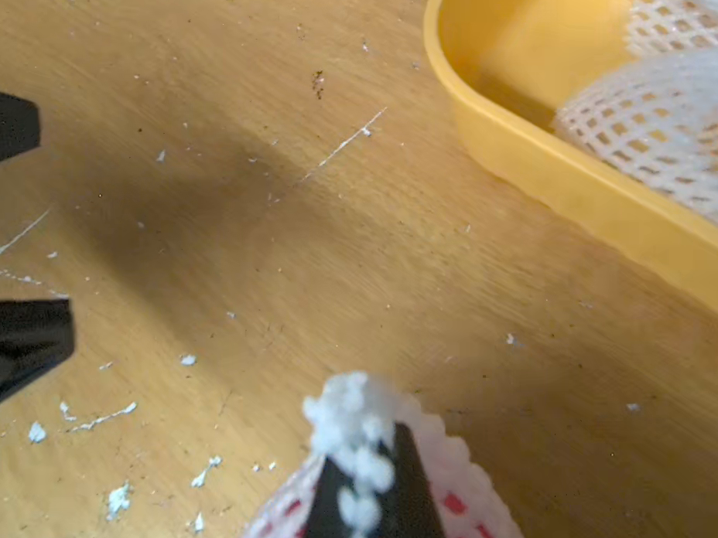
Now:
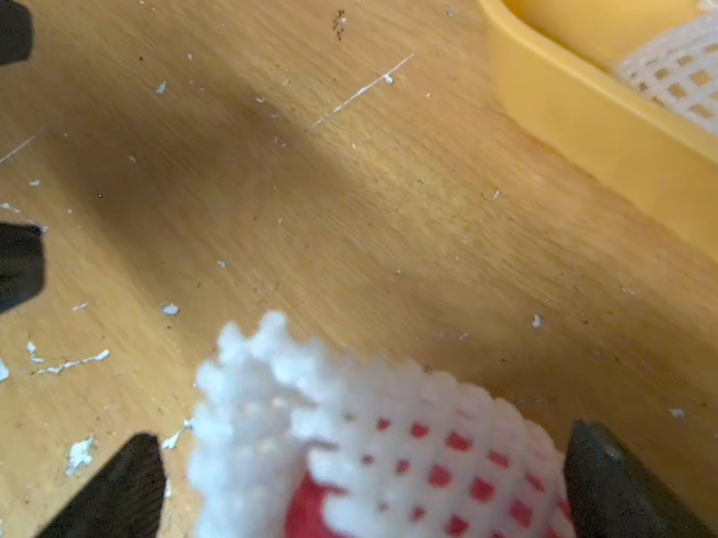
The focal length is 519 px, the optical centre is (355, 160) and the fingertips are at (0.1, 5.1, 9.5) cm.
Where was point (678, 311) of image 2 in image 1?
[629, 319]
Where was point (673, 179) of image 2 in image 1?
[610, 211]
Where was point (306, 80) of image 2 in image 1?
[293, 139]
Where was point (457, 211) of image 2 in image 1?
[435, 247]
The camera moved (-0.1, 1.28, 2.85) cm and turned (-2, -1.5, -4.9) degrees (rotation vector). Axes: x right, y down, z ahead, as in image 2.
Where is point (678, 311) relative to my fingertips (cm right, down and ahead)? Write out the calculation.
Match in image 1: (629, 319)
Lens distortion: small
Without the rotation = (629, 319) rotated by (2, 1.5, 4.9) degrees = (630, 325)
Disparity in x = 630 − 678 = -48 px
Pixels from centre = 630 − 355 = 275 px
Depth = (focal length × move right − pixels from centre × move ahead) / disparity = (519 × (-0.1) − 275 × 2.85) / (-48) = (-51.9 − 783.75) / (-48) = -835.65 / (-48) = 17.4 cm
Right of the camera ≈ 10.8 cm
Down from the camera ≈ 4.8 cm
From the fingertips = (right, down, depth) − fingertips = (10.8, 4.8, 17.4) − (0.1, 5.1, 9.5) = (10.7, -0.3, 7.9) cm
Would closing now pinch that exact spot? no
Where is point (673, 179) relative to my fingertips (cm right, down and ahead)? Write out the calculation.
Match in image 1: (610, 211)
Lens distortion: small
Without the rotation = (610, 211) rotated by (2, 1.5, 4.9) degrees = (622, 216)
Disparity in x = 622 − 673 = -51 px
Pixels from centre = 622 − 355 = 267 px
Depth = (focal length × move right − pixels from centre × move ahead) / disparity = (519 × (-0.1) − 267 × 2.85) / (-51) = (-51.9 − 760.95) / (-51) = -812.85 / (-51) = 15.9 cm
Right of the camera = (x − centre x) × depth / focal length = (673 − 355) × 15.9 / 519 = 9.7 cm
Down from the camera = (y − centre y) × depth / focal length = (179 − 160) × 15.9 / 519 = 0.6 cm
From the fingertips = (right, down, depth) − fingertips = (9.7, 0.6, 15.9) − (0.1, 5.1, 9.5) = (9.6, -4.5, 6.4) cm
Would closing now pinch that exact spot? no
